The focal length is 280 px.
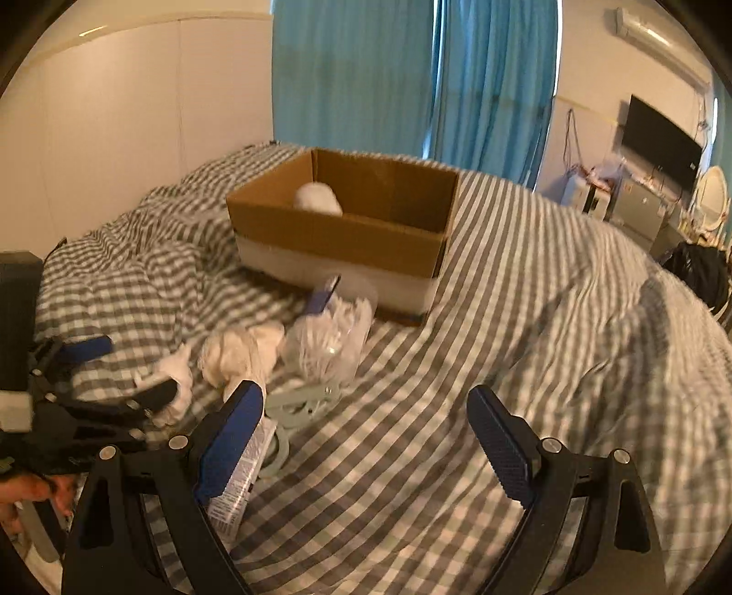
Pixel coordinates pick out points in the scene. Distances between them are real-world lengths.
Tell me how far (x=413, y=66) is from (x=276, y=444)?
80.31 inches

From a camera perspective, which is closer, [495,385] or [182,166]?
[495,385]

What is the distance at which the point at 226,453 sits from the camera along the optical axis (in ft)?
0.236

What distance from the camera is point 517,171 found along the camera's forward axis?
5.864 feet

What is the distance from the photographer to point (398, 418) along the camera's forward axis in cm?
19.6

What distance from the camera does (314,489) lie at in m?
0.156

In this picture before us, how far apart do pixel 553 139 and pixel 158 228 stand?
2.232 meters

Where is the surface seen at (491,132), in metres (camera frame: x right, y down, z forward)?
(0.963, -1.336, 1.705)

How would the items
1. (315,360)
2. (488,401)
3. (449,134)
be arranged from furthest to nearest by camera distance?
(449,134)
(315,360)
(488,401)

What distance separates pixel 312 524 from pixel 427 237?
0.214 metres

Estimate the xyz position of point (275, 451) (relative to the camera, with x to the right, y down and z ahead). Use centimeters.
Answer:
(-6.2, 9.9, 16.8)

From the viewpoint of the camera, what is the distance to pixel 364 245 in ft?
0.730

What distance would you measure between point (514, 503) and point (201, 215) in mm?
504

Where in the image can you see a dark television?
(659, 137)

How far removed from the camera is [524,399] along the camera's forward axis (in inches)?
6.78

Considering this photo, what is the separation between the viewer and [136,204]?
470 millimetres

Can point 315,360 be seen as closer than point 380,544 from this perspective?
No

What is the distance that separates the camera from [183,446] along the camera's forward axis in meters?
0.063
